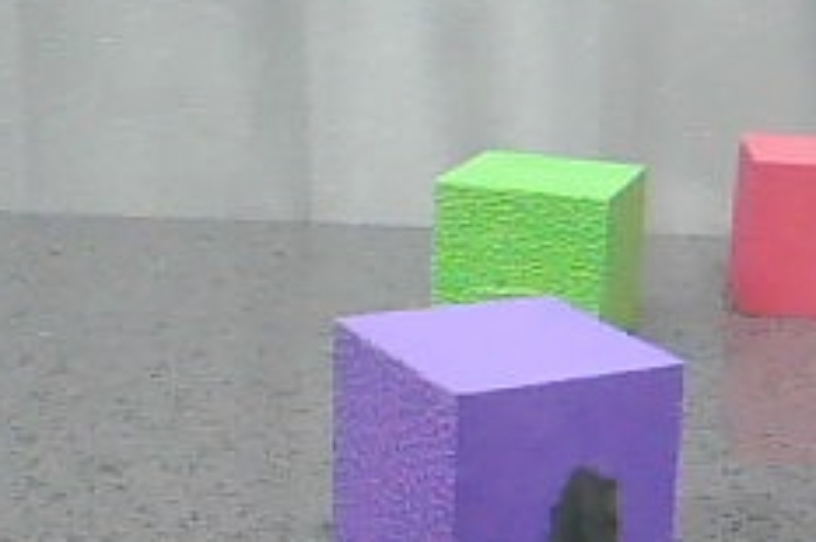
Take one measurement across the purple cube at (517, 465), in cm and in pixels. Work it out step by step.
Physical size: about 8.2 cm
Opposite edges: (334, 465), (677, 465)
Apparent size = 677 - 334 = 343 px
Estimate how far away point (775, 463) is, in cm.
49.8
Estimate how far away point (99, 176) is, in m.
0.749
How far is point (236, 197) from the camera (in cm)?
75.8
